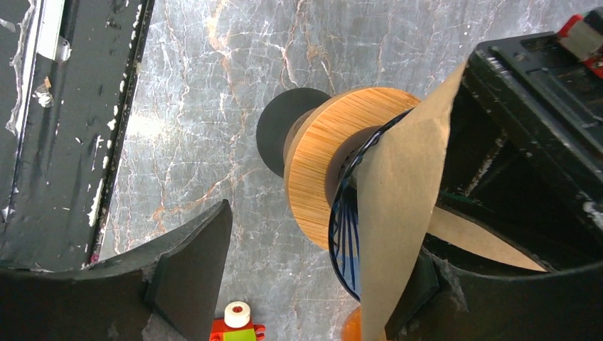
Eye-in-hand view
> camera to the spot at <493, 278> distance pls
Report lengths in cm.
4.9
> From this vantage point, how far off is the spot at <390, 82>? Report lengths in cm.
31.7
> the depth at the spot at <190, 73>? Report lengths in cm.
26.2
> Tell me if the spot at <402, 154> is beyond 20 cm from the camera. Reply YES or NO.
NO
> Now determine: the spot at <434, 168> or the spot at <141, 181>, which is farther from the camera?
spot at <141, 181>
